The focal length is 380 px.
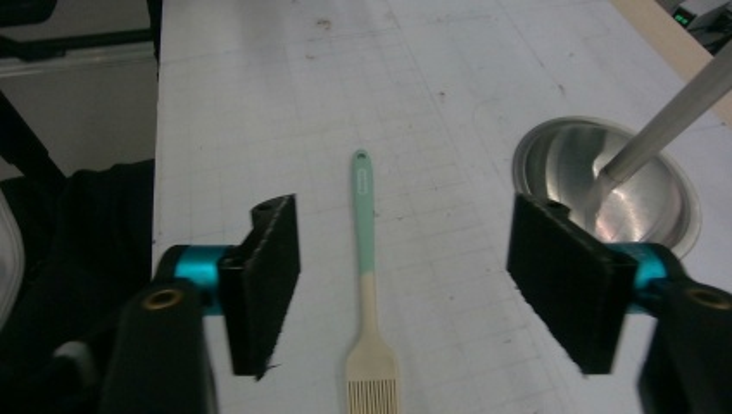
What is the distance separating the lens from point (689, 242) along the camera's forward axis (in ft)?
0.917

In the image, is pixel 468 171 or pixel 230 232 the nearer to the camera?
pixel 230 232

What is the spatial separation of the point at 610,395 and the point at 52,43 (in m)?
1.707

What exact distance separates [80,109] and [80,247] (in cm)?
101.1

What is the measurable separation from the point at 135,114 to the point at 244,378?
116.1cm

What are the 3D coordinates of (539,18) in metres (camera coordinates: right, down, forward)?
(0.195, -0.211, 0.418)

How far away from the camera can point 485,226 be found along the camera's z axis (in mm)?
286

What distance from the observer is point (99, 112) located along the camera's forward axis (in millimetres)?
1130

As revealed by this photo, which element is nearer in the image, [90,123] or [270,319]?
[270,319]

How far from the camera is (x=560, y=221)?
86 millimetres

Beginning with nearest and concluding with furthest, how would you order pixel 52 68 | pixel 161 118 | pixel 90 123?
pixel 161 118 → pixel 90 123 → pixel 52 68

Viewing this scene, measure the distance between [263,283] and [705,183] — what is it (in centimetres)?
38.6

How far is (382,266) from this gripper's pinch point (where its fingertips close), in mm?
160

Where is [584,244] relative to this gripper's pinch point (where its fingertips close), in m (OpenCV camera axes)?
(0.036, 0.001, -0.035)

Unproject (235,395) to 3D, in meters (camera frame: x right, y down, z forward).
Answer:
(-0.078, 0.114, 0.224)

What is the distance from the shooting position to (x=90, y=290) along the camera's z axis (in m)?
0.355

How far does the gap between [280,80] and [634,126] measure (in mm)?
331

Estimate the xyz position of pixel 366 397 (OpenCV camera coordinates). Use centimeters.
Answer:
(0.0, 11.3, 22.0)

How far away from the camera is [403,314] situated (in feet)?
0.824

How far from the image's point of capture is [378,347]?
0.236 metres

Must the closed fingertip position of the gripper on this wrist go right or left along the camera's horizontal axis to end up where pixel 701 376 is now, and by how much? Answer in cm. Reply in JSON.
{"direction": "right", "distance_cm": 3.5}

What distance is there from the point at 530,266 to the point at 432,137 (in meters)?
0.244

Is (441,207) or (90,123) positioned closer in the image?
(441,207)

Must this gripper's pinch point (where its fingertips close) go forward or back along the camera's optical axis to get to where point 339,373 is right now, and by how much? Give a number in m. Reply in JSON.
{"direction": "forward", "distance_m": 0.120}

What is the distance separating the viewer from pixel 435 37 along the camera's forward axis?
397 mm

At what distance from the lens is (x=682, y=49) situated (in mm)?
401

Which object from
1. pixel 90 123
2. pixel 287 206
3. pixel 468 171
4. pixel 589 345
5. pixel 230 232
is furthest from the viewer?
pixel 90 123
